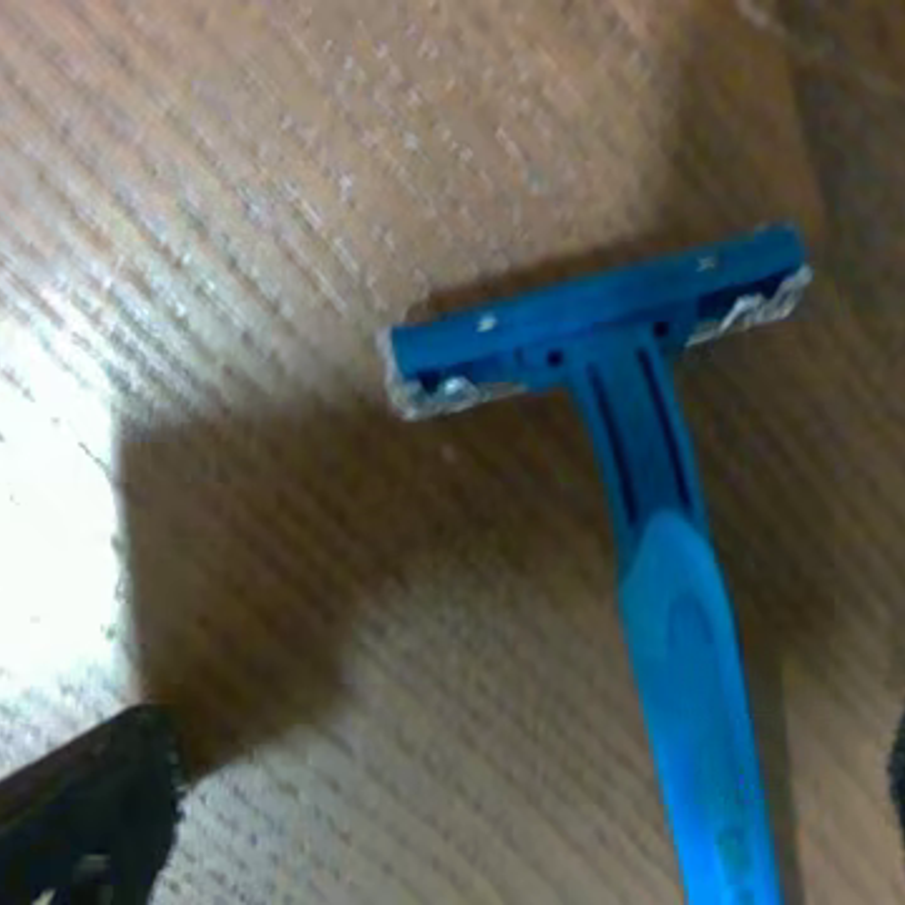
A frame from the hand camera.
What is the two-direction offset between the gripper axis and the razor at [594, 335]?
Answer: 9 mm to the right / 47 mm up
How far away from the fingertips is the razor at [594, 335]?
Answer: 48 mm
